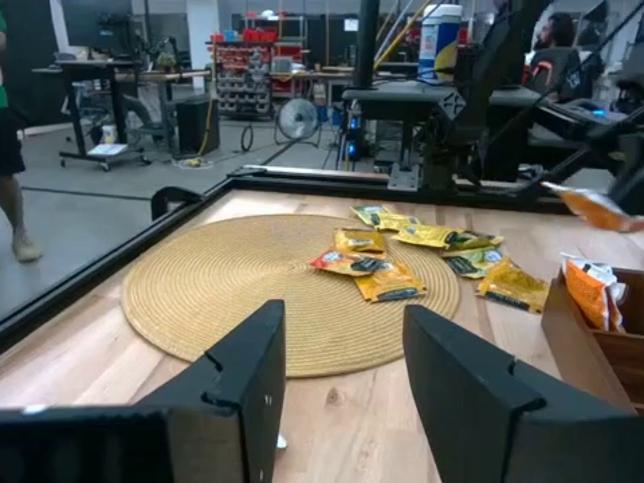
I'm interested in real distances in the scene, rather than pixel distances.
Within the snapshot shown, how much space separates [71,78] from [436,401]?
3.780 meters

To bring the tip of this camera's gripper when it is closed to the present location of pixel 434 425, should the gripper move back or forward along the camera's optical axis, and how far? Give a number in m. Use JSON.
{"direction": "back", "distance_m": 0.023}

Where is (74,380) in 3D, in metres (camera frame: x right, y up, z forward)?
(-0.184, -0.103, 0.315)

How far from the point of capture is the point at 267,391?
0.079 meters

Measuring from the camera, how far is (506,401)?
0.205 ft

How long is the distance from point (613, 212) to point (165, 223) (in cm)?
47.6

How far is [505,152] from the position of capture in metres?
0.855

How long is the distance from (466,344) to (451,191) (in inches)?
25.17

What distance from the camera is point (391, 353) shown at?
35.3 centimetres

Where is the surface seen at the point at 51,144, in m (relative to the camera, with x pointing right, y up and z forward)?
(-2.316, 0.833, 3.642)

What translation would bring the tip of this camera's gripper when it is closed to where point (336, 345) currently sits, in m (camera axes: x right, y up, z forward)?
(0.004, -0.067, 0.254)

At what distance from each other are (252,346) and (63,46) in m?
4.547

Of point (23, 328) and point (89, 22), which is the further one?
point (89, 22)

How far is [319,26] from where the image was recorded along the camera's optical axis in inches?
148.61

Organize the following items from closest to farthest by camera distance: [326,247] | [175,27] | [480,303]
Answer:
[480,303]
[326,247]
[175,27]

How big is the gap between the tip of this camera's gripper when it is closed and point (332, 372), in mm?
236

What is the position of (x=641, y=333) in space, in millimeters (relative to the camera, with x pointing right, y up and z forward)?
(262, -75, 359)

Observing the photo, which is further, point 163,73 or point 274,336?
point 163,73

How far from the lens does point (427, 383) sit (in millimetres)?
90

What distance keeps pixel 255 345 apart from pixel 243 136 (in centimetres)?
369.1

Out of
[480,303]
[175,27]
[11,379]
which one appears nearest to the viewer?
[11,379]

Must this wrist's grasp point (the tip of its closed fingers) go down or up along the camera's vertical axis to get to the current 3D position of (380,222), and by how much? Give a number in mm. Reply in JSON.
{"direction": "up", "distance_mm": 46}

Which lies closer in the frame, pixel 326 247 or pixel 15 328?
pixel 15 328

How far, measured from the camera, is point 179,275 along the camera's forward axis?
17.91 inches

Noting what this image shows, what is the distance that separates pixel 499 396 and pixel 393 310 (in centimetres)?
35.0

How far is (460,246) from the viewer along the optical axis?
0.528 metres

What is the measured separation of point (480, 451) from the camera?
70mm
